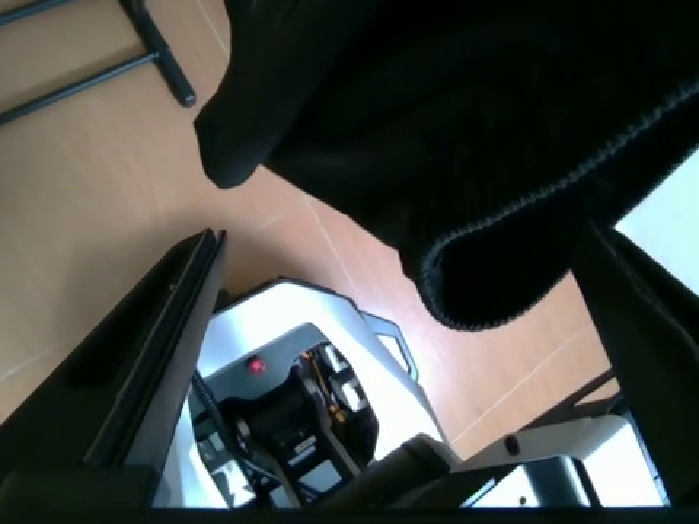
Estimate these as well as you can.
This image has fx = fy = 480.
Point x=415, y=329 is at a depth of 134.2 cm.
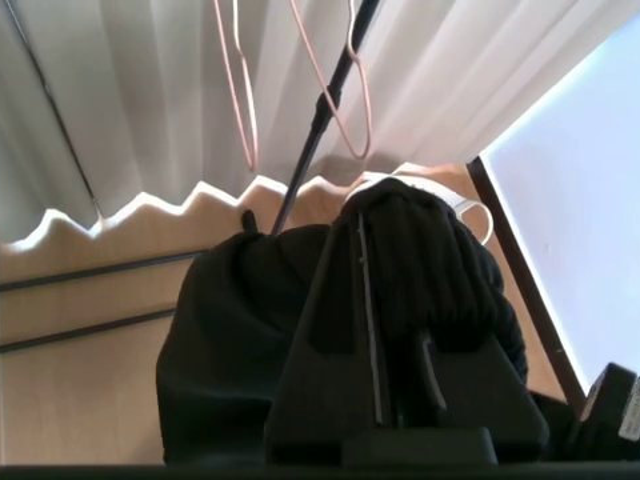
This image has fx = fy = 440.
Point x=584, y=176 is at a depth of 135.1 cm.
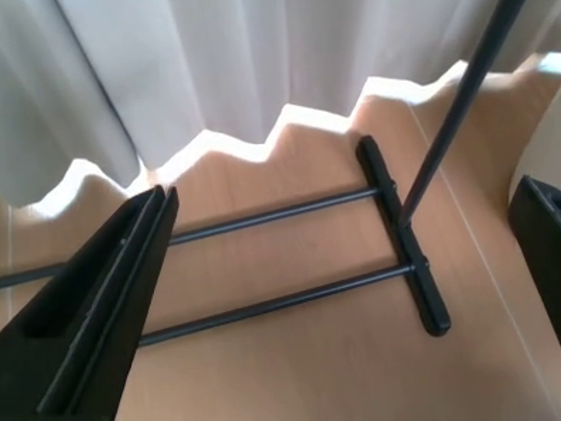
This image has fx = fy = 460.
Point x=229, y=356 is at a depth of 76.9 cm.
